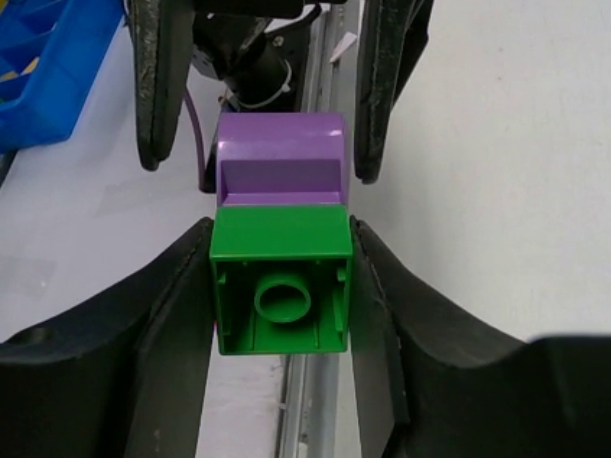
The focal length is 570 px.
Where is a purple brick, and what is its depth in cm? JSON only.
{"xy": [278, 159], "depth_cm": 13.9}
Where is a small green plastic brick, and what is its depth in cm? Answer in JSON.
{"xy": [282, 257], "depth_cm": 12.4}
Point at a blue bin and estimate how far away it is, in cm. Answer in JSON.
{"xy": [44, 106], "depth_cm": 74.0}
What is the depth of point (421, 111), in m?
0.49
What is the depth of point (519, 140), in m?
0.43
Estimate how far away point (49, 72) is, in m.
0.76
